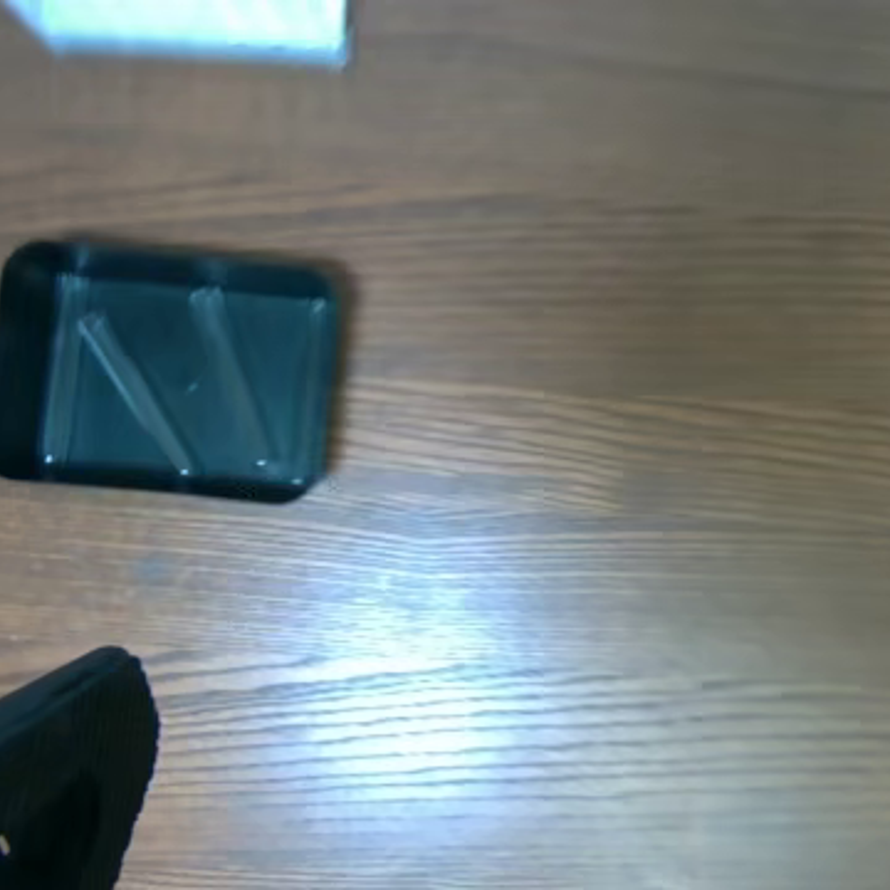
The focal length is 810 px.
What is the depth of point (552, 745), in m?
0.47
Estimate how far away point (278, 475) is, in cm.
46.6
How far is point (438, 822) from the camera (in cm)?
45.8
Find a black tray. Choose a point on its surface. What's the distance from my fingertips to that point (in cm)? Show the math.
Where the fingertips would meet: pixel (542, 701), depth ≈ 9.9 cm
Black tray: pixel (161, 354), depth ≈ 46.9 cm
Ahead = object depth − fingertip depth = 46.9 − 9.9 = 37.0 cm
Right of the fingertips ≈ -22.0 cm
Down from the fingertips ≈ -8.8 cm
Straight-line distance = √(ahead² + right² + down²) = √(37.0² + (-22.0)² + (-8.8)²) = 43.9 cm
